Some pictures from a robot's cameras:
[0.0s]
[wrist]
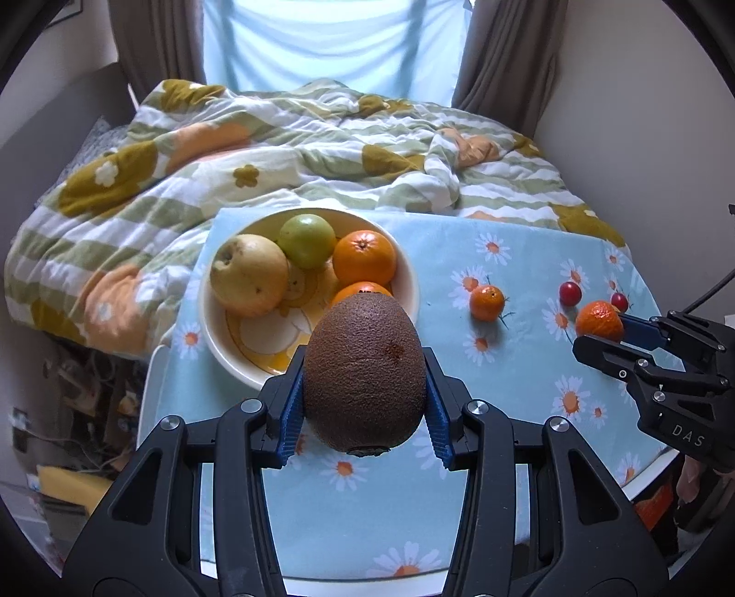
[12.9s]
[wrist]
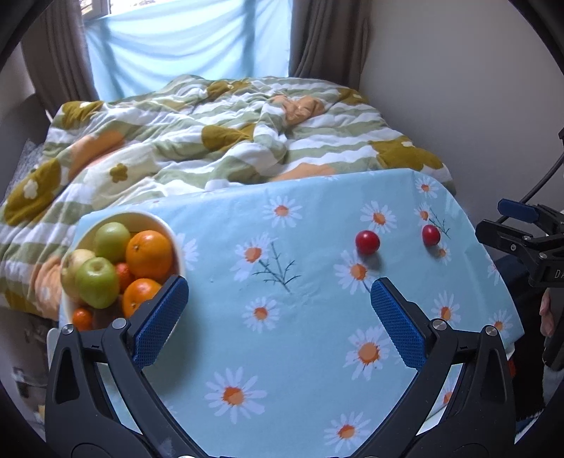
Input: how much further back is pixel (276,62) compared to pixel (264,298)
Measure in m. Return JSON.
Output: {"result_m": 0.963}
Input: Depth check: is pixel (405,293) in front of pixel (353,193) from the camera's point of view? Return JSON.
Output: {"result": true}
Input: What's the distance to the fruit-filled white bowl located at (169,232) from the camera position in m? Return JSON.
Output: {"result_m": 0.229}
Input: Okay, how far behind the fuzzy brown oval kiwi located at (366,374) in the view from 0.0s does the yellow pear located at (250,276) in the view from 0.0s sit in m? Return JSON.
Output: {"result_m": 0.120}
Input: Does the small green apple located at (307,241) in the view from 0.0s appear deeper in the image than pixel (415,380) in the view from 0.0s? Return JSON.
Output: {"result": true}
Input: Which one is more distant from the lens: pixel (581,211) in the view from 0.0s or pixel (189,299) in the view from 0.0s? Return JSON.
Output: {"result": "pixel (581,211) in the view from 0.0s"}
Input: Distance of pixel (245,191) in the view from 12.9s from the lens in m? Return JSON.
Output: {"result_m": 0.318}
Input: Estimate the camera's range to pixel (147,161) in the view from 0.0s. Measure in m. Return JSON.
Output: {"result_m": 0.546}
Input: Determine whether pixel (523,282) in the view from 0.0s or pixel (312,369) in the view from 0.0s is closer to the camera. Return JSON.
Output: {"result": "pixel (312,369) in the view from 0.0s"}
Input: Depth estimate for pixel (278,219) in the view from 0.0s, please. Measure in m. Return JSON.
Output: {"result_m": 0.290}
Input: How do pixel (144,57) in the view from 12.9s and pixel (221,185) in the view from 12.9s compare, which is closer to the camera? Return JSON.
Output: {"result": "pixel (221,185) in the view from 12.9s"}
